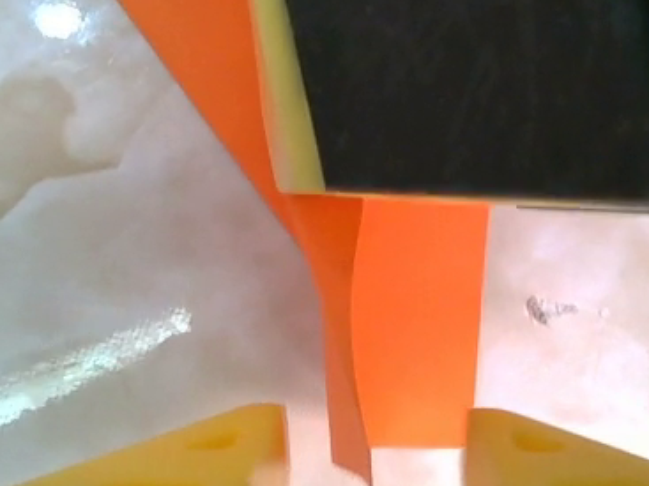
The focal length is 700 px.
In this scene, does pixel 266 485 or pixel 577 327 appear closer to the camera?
pixel 266 485

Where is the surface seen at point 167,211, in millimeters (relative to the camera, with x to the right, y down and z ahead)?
(-35, -7, 159)

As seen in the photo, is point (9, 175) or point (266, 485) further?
point (9, 175)

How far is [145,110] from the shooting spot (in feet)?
0.521

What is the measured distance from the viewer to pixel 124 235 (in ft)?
0.517

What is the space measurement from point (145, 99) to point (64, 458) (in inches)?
3.13

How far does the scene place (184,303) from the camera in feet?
0.520

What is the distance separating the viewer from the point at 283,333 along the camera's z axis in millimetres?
160

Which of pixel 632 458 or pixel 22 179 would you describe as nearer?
pixel 632 458

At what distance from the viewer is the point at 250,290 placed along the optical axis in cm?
16.0

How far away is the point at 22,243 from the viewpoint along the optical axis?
15.5 cm

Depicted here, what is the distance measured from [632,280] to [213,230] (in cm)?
10.3

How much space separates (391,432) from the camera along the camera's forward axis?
0.157 m

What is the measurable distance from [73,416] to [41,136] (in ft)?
0.200

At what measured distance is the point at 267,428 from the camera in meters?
0.085

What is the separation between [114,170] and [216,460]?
0.317 feet

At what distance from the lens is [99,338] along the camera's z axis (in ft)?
0.513

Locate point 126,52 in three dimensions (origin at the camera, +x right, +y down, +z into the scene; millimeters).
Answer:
(-45, -44, 159)

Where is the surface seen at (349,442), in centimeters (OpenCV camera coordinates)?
(0.6, 4.2, 15.2)

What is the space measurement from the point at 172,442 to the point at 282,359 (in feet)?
0.260
